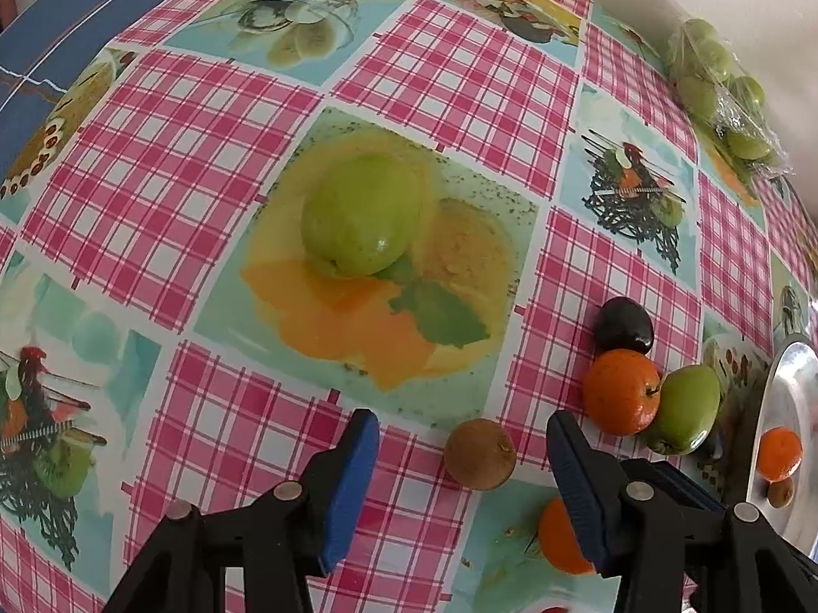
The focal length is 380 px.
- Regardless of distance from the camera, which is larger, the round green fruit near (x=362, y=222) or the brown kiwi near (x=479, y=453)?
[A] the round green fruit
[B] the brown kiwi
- A
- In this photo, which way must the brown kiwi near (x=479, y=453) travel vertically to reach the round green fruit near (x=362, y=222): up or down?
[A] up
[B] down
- A
